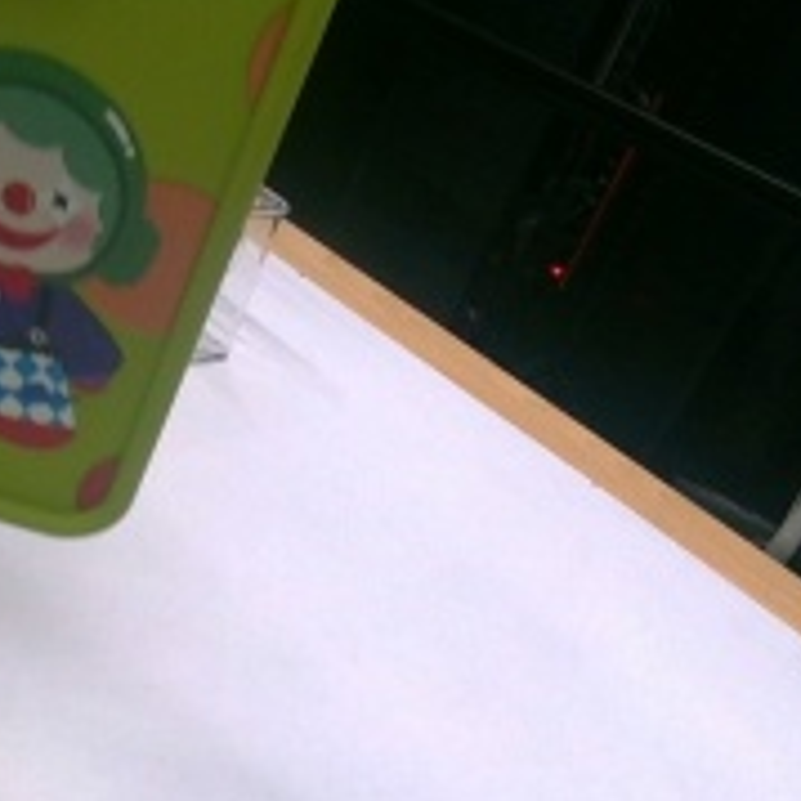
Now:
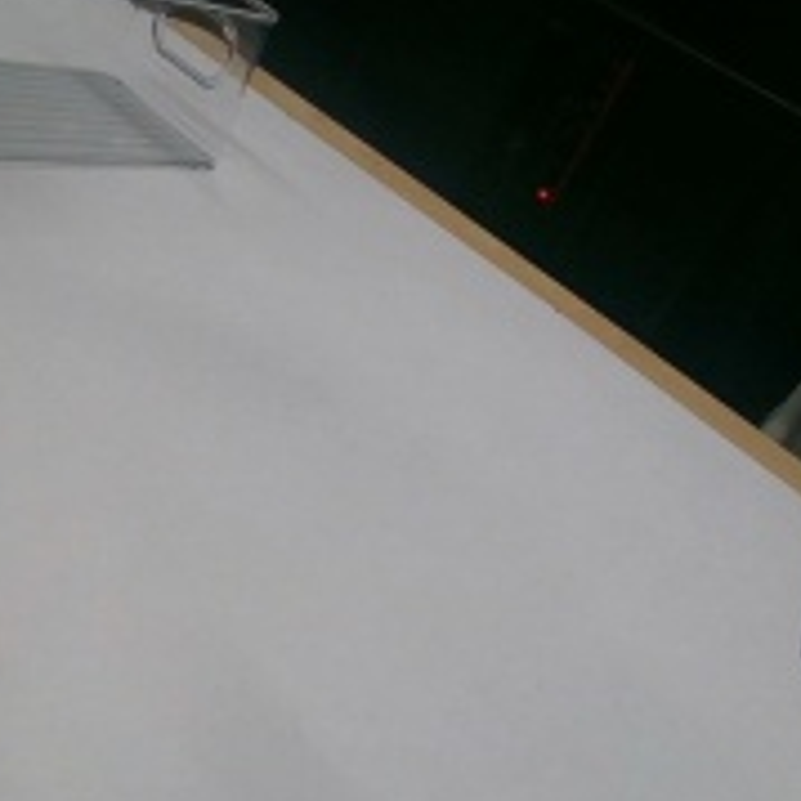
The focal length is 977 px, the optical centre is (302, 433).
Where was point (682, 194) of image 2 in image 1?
[698, 270]
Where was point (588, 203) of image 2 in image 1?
[603, 280]
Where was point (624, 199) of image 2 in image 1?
[639, 275]
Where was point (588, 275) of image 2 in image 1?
[607, 352]
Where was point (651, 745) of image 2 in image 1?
out of view
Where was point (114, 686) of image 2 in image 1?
out of view
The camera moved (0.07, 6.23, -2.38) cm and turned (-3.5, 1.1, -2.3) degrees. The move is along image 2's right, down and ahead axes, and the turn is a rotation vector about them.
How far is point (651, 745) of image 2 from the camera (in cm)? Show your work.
Same point in image 1: out of view, so can't triangulate
Depth by eye ~ 25.6 cm
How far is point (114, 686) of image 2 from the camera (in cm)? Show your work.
Same point in image 1: out of view, so can't triangulate
Depth by eye ~ 20.2 cm
